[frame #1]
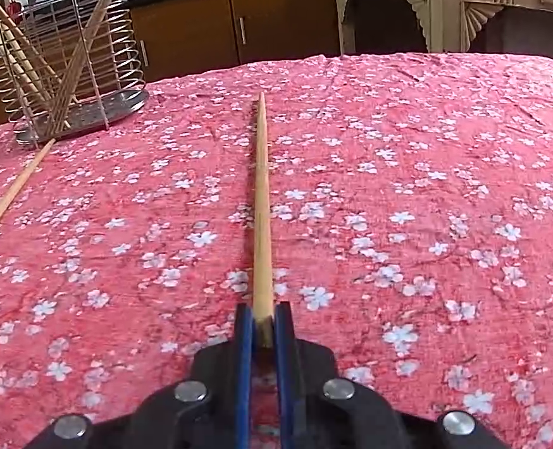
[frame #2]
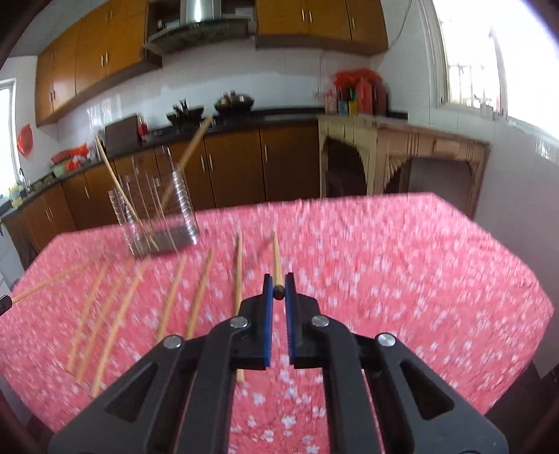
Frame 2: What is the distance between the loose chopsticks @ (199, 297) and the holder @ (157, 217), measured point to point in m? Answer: A string stretched from the loose chopsticks @ (199, 297) to the holder @ (157, 217) would measure 0.162 m.
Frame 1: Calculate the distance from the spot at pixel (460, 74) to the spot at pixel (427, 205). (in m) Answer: The segment joining the spot at pixel (460, 74) and the spot at pixel (427, 205) has a length of 0.292 m.
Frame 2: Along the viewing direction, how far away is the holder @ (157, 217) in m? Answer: The range from the camera to the holder @ (157, 217) is 0.321 m.
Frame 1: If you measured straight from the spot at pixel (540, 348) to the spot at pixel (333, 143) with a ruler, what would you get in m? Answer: Between the spot at pixel (540, 348) and the spot at pixel (333, 143), the distance is 0.177 m.
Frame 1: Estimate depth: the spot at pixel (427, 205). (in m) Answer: The scene depth at the spot at pixel (427, 205) is 0.181 m.
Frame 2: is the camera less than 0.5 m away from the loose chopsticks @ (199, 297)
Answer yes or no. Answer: yes
